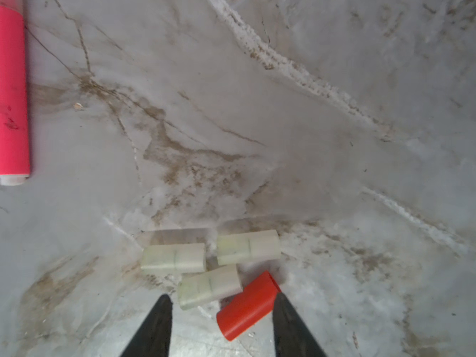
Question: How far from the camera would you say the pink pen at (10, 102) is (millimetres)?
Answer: Depth: 141 millimetres.

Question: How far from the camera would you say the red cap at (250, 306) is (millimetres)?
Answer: Depth: 133 millimetres.

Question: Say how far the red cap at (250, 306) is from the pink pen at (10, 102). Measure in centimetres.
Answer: Close to 17.7 centimetres.

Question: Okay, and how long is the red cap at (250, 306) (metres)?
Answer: Somewhere around 0.039 metres.

